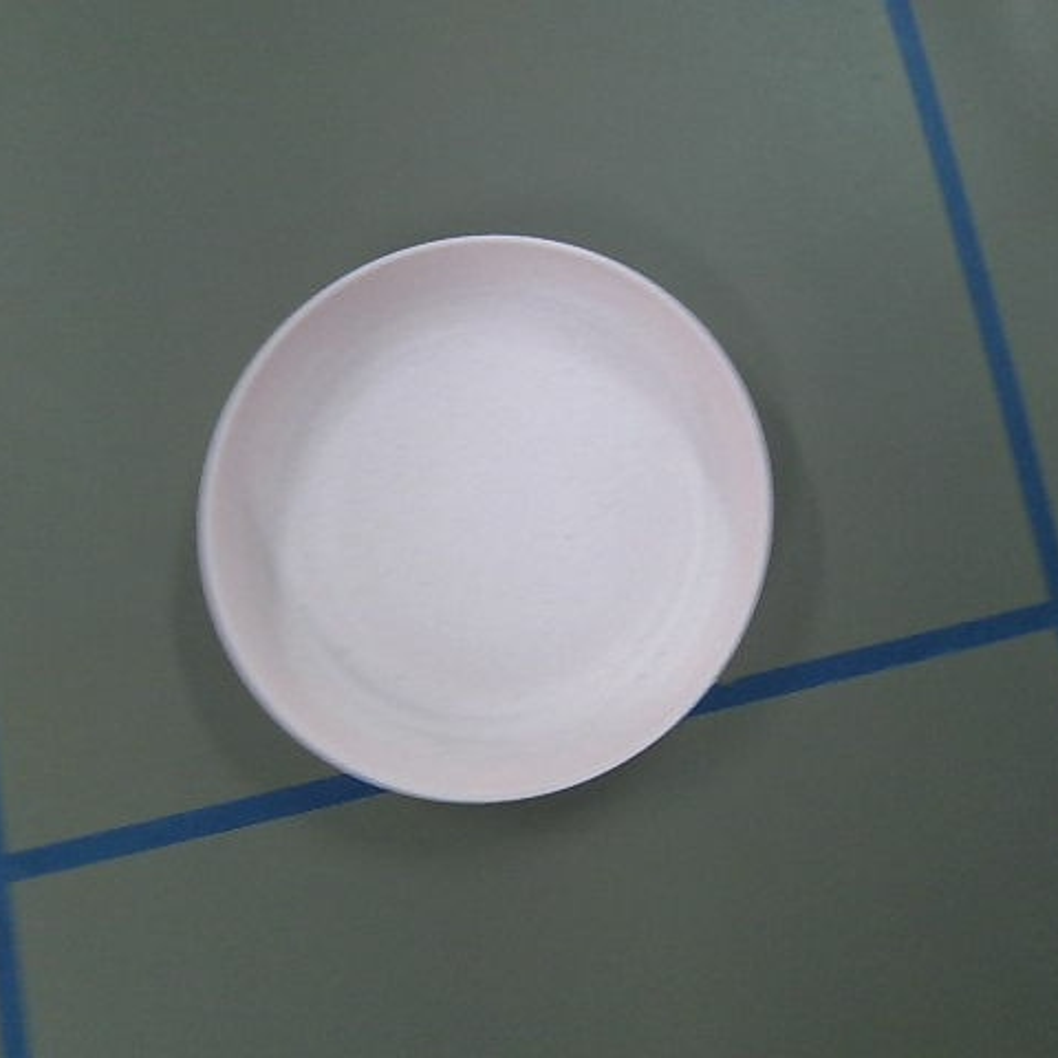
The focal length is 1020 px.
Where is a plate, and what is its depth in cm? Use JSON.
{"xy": [483, 501], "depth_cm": 38.6}
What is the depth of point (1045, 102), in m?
0.428
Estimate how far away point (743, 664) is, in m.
0.389
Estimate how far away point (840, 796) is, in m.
0.383
